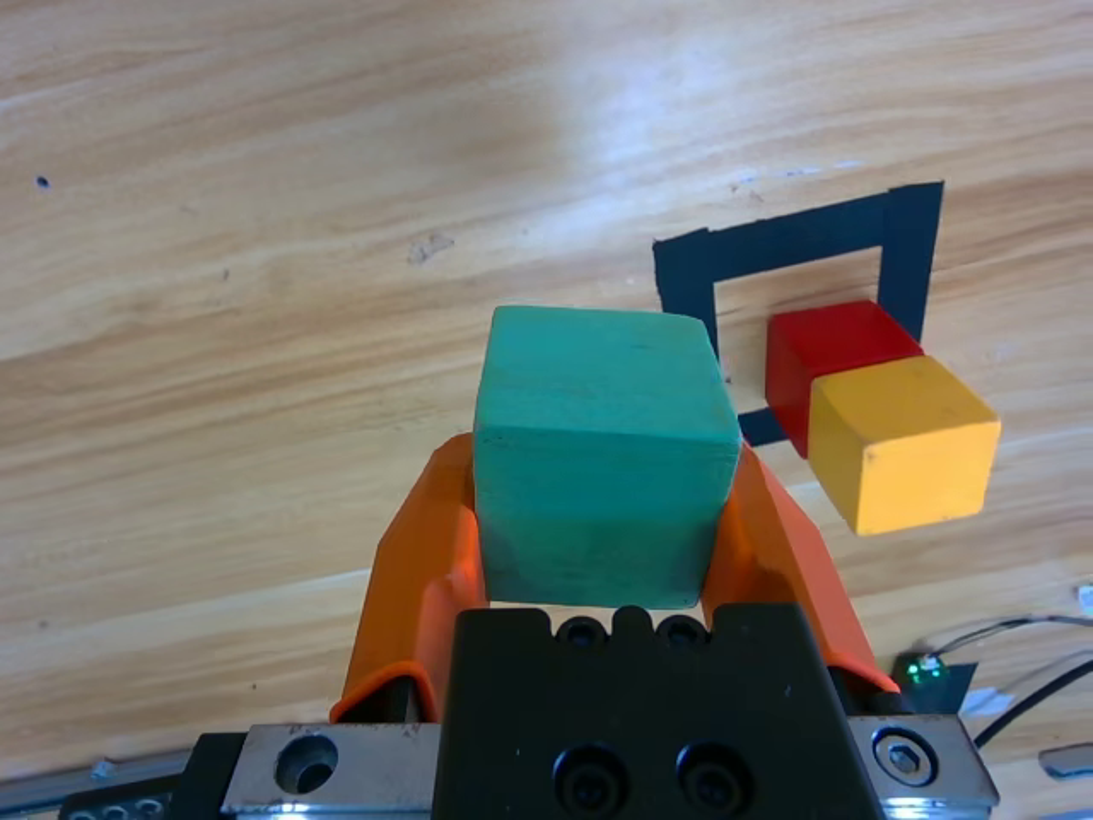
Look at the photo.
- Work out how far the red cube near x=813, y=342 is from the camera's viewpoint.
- The camera is 9.4 in from the red cube near x=813, y=342.
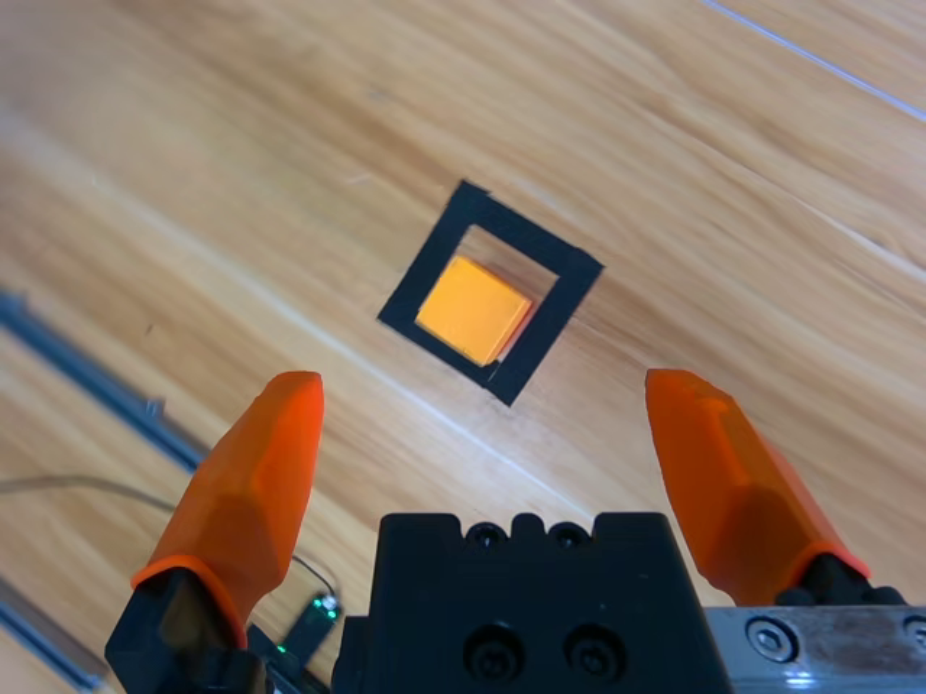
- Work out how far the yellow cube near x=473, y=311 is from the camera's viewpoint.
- The camera is 10.7 in from the yellow cube near x=473, y=311.
